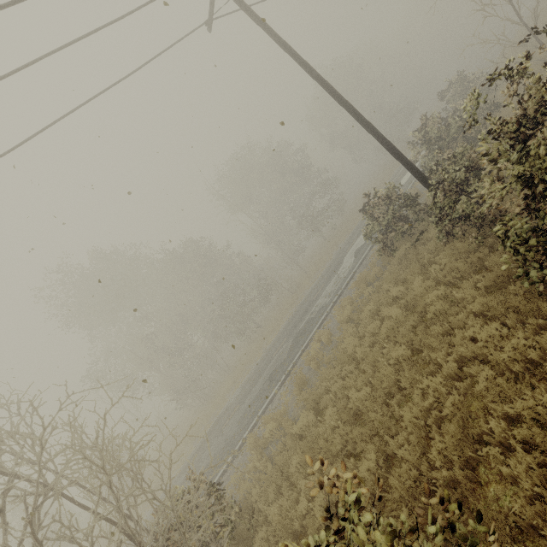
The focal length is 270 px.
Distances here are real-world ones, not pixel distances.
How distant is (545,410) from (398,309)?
4691 mm

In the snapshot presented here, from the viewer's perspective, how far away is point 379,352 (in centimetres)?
848

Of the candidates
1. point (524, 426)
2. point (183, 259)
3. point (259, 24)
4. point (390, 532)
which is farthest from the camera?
point (183, 259)

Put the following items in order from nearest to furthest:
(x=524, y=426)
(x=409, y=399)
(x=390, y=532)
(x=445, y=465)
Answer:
(x=390, y=532)
(x=524, y=426)
(x=445, y=465)
(x=409, y=399)

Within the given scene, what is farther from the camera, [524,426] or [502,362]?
[502,362]

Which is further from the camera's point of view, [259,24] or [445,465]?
[259,24]

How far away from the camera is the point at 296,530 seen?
6434 mm

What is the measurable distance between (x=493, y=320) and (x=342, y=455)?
4677mm

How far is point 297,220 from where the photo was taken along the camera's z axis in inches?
1312

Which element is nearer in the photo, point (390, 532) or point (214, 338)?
point (390, 532)

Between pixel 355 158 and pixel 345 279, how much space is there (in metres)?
33.4

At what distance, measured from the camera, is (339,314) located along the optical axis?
13781 mm

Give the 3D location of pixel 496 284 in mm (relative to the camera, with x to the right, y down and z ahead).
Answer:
(5622, 270, 6906)

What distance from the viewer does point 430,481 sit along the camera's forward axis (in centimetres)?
480

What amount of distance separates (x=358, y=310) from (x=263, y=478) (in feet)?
24.0

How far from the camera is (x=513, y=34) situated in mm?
31781

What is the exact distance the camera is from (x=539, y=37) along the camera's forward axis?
1970 centimetres

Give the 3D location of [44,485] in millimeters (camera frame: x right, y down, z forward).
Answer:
(-4829, 4486, 5777)

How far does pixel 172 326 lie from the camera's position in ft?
88.1

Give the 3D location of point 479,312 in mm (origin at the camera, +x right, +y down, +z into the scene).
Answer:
(4941, 935, 6574)
